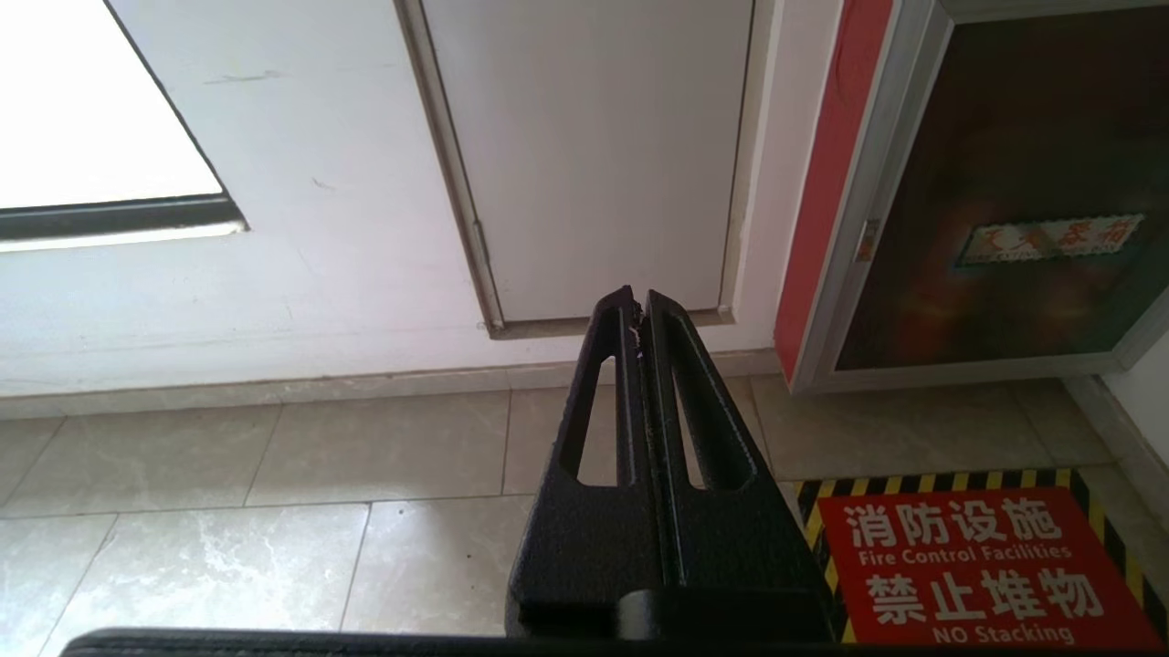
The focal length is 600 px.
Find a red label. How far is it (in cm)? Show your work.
Location: (975, 567)
Opposite edges: (837, 568), (1116, 568)
Apparent span = 1116 - 837 = 279 px
True span: about 51.8 cm
Distance = focal length * true span / apparent span = 600 * 51.8 / 279 = 111.4 cm
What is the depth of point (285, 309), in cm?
133.8
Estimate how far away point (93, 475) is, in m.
1.464
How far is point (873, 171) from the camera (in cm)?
88.2
